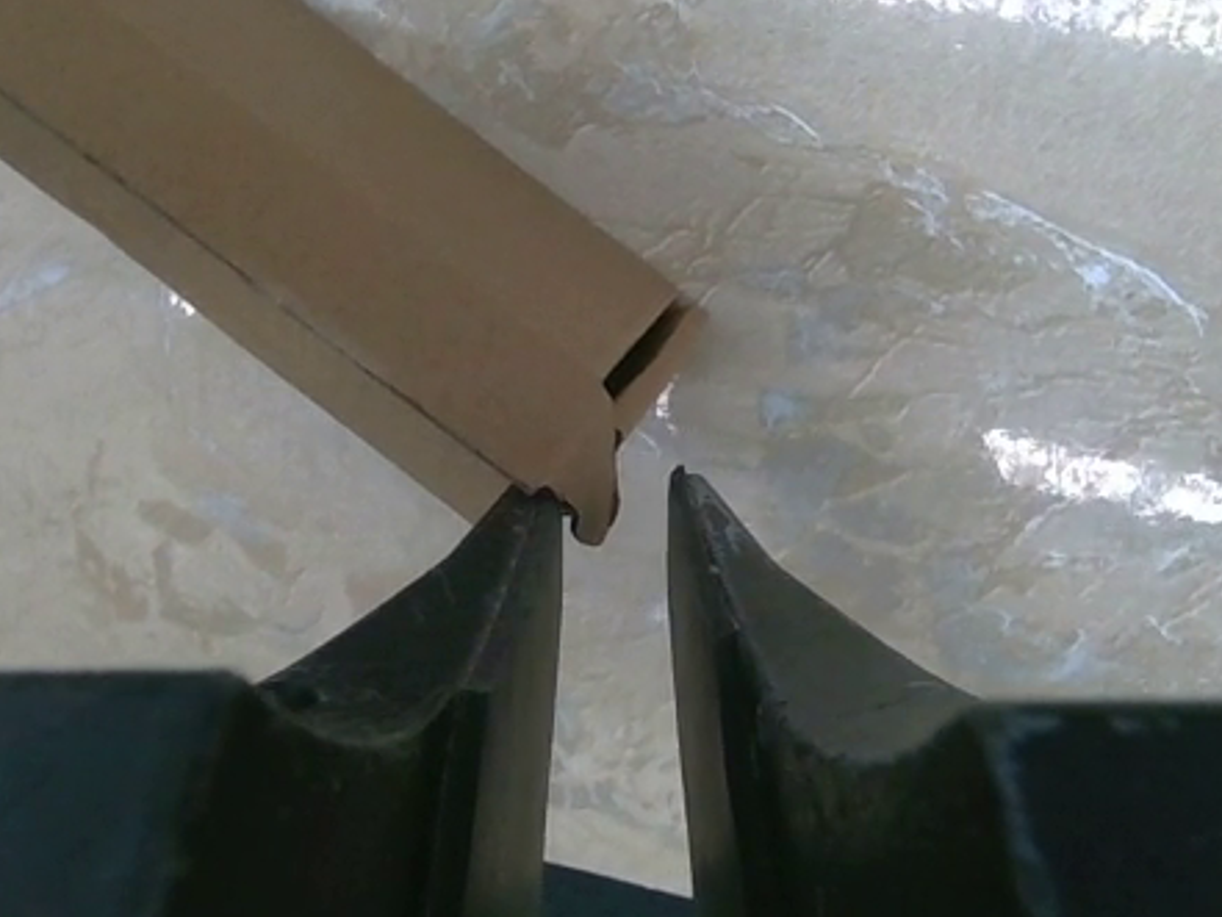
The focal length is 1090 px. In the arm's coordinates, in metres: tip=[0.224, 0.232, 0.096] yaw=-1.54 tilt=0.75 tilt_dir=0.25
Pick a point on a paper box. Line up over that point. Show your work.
Paper box: pixel (112, 45)
Going straight down, the gripper lands at: (698, 390)
Error right in the picture ≈ -0.068 m
Error up in the picture ≈ 0.061 m
Picture right, in the arm's axes = (cos(yaw), sin(yaw)) = (cos(-1.54), sin(-1.54)) = (0.031, -1.000)
Picture up, in the arm's axes = (-sin(yaw), cos(yaw)) = (1.000, 0.031)
Move = error right × picture right + error up × picture up = -0.068 × (0.031, -1.000) + 0.061 × (1.000, 0.031) = (0.059, 0.070) m
New position = tip + move = (0.224, 0.232) + (0.059, 0.070) = (0.283, 0.302) m
Distance to move = √(0.059² + 0.070²) = 0.092 m
Already lined up (within 0.02 m)? 0.092 ≥ 0.02, so no
